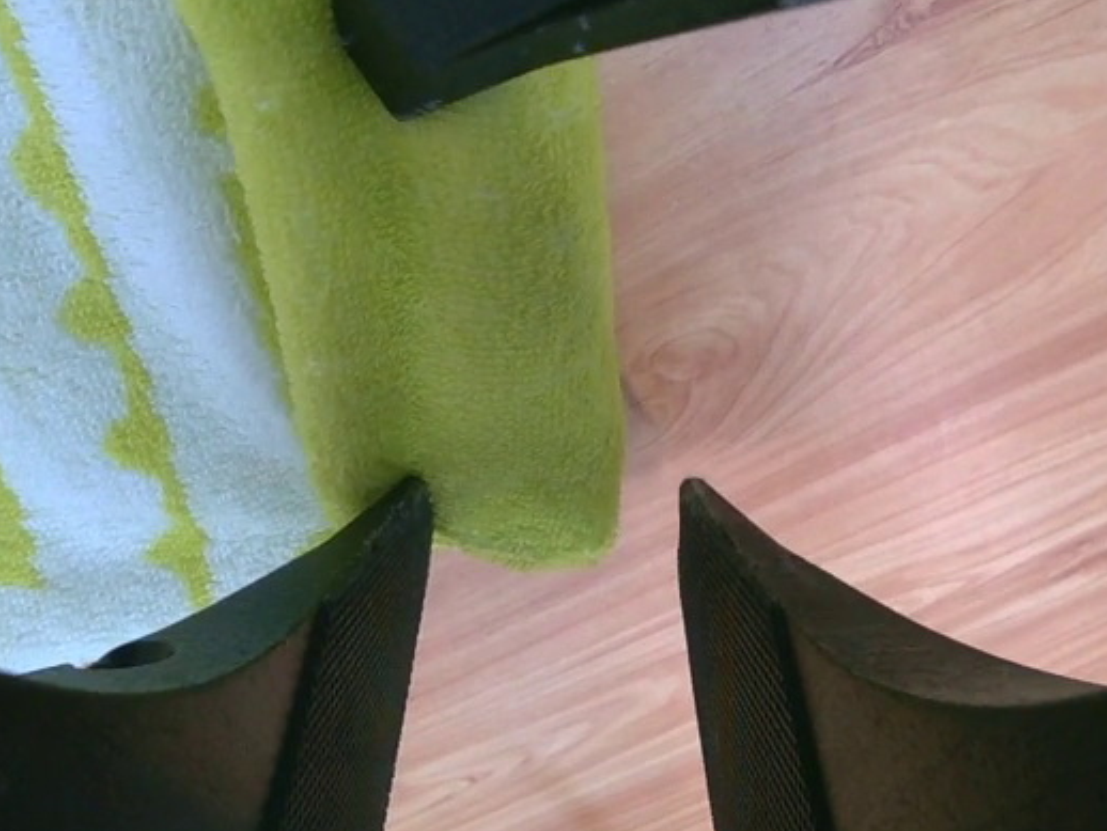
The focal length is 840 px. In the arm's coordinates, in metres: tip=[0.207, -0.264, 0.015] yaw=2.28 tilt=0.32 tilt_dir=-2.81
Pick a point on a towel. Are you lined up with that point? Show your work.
Towel: pixel (189, 300)
Going straight down, the gripper lands at: (550, 505)
Error right in the picture ≈ -0.051 m
Error up in the picture ≈ 0.045 m
Picture right, in the arm's axes = (cos(yaw), sin(yaw)) = (cos(2.28), sin(2.28)) = (-0.651, 0.759)
Picture up, in the arm's axes = (-sin(yaw), cos(yaw)) = (-0.759, -0.651)
Move = error right * picture right + error up * picture up = -0.051 * (-0.651, 0.759) + 0.045 * (-0.759, -0.651) = (-0.001, -0.068) m
Target = tip + move = (0.207, -0.264) + (-0.001, -0.068) = (0.206, -0.332) m
Distance to move = sqrt((-0.001)^2 + (-0.068)^2) = 0.068 m
Lined up (within 0.02 m)? 0.068 >= 0.02, so no
